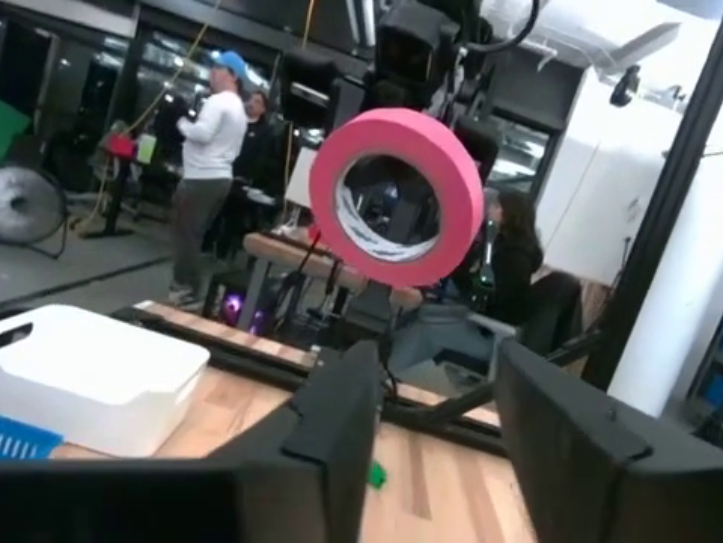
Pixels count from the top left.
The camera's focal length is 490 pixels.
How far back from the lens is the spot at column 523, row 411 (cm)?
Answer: 8.7 centimeters
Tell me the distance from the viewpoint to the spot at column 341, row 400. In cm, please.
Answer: 7.6 centimeters
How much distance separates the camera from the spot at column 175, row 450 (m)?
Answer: 0.530 meters
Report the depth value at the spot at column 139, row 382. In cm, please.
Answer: 59.9 centimeters
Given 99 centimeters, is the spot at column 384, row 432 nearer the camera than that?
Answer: yes
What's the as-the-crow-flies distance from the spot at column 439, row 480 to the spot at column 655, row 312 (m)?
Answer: 3.798 meters
